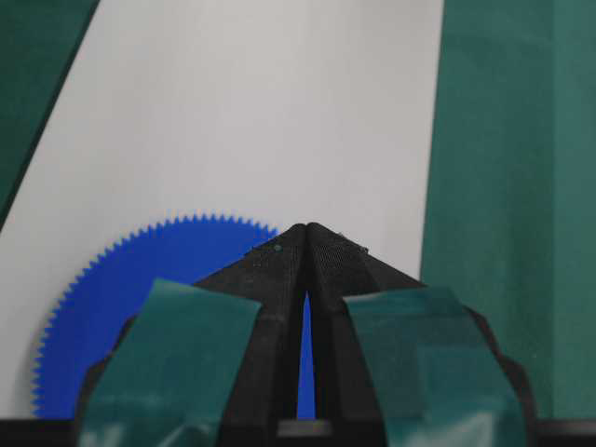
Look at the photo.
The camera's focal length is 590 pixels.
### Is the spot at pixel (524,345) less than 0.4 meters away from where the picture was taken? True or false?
true

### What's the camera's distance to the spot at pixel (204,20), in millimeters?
350

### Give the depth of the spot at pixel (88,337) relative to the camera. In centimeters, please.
25.8

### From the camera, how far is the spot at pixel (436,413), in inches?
2.6

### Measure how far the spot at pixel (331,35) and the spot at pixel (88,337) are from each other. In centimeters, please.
21.8

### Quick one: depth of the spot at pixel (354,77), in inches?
13.5

